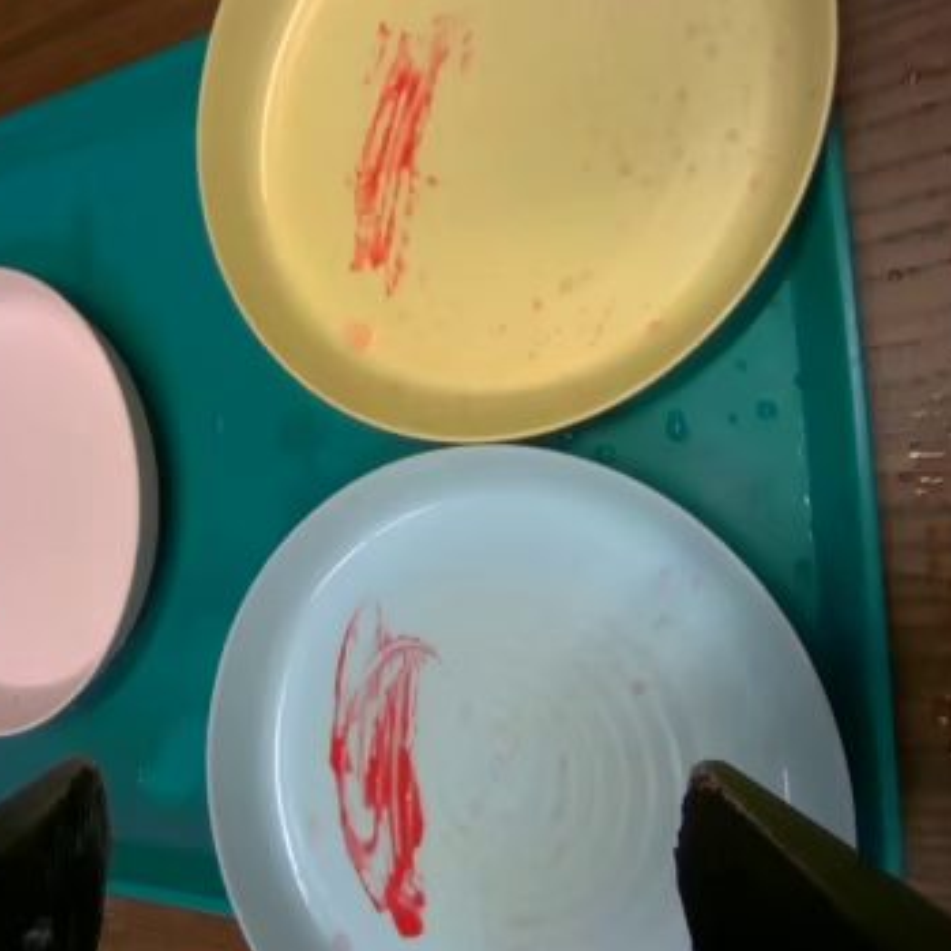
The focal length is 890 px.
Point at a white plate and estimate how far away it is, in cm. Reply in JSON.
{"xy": [576, 636], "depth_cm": 24.7}
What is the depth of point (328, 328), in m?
0.283
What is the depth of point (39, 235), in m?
0.363
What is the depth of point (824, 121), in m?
0.200
